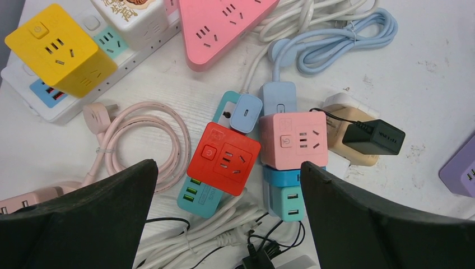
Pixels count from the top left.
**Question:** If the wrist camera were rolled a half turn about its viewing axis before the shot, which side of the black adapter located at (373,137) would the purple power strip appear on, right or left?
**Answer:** left

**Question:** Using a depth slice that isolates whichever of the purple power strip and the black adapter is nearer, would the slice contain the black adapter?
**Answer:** yes

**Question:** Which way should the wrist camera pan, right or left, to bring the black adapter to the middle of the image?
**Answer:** right

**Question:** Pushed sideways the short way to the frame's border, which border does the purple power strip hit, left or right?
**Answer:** right

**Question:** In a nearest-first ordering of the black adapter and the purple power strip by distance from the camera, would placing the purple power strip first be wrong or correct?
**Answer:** wrong

